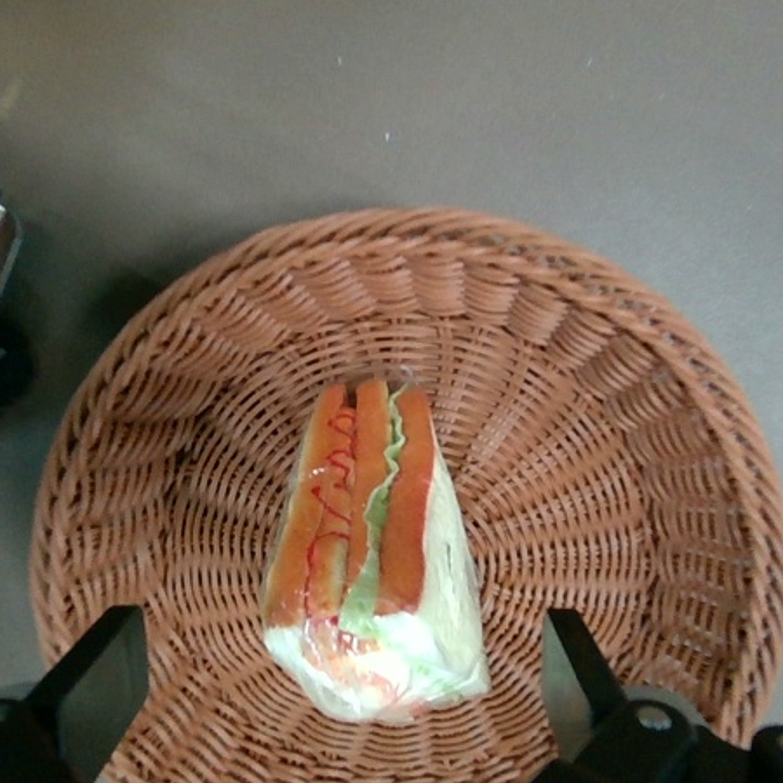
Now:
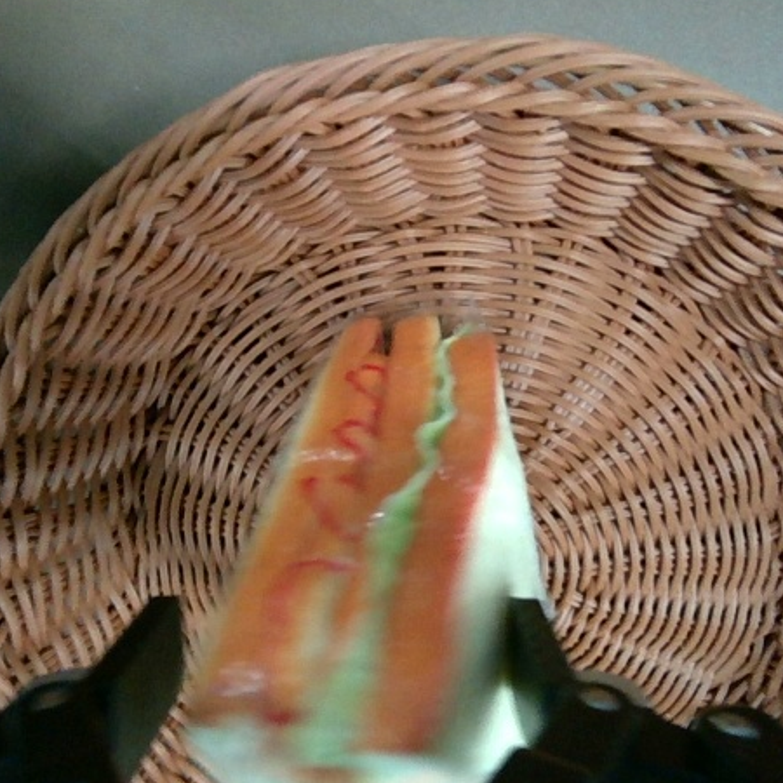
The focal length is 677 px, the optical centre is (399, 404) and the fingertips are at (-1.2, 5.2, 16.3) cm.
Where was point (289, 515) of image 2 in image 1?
[306, 510]
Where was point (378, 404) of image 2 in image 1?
[352, 439]
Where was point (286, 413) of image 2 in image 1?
[279, 453]
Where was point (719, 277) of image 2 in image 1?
[580, 353]
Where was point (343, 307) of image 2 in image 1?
[320, 376]
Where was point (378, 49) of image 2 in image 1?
[338, 215]
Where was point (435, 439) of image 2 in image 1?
[395, 455]
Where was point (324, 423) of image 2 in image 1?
[318, 453]
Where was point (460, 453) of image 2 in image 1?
[412, 462]
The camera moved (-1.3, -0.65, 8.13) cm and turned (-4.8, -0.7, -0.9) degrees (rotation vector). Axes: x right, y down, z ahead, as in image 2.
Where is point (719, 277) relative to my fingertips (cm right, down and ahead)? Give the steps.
Match in image 1: (580, 353)
Lens distortion: small
Corrected for the turn = (580, 353) rotated by (4.8, 0.7, 0.9) degrees = (592, 298)
Shift in x = 592 - 719 = -127 px
Pixels from centre = 592 - 399 = 193 px
Depth = (focal length * move right - pixels from centre * move ahead) / shift = (677 * (-1.3) - 193 * 8.13) / (-127) = (-880.1 - 1569.09) / (-127) = -2449.19 / (-127) = 19.3 cm
Right of the camera = (x - centre x) * depth / focal length = (719 - 399) * 19.3 / 677 = 9.1 cm
Down from the camera = (y - centre y) * depth / focal length = (277 - 404) * 19.3 / 677 = -3.6 cm
From the fingertips = (right, down, depth) - fingertips = (9.1, -3.6, 19.3) - (-1.2, 5.2, 16.3) = (10.3, -8.8, 3.0) cm
Would closing now pinch that exact spot? no
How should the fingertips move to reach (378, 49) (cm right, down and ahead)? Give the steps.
Match in image 1: (338, 215)
Lens distortion: small
Corrected for the turn = (338, 215) rotated by (4.8, 0.7, 0.9) degrees = (348, 152)
Shift in y = 152 - 49 = 103 px
Pixels from centre = 152 - 404 = -252 px
Depth = (focal length * move down - pixels from centre * move ahead) / shift = (677 * (-0.65) - (-252) * 8.13) / 103 = (-440.05 - (-2048.76)) / 103 = 1608.71 / 103 = 15.6 cm
Right of the camera = (x - centre x) * depth / focal length = (378 - 399) * 15.6 / 677 = -0.5 cm
Down from the camera = (y - centre y) * depth / focal length = (49 - 404) * 15.6 / 677 = -8.2 cm
From the fingertips = (right, down, depth) - fingertips = (-0.5, -8.2, 15.6) - (-1.2, 5.2, 16.3) = (0.7, -13.4, -0.7) cm
Would closing now pinch that exact spot? no
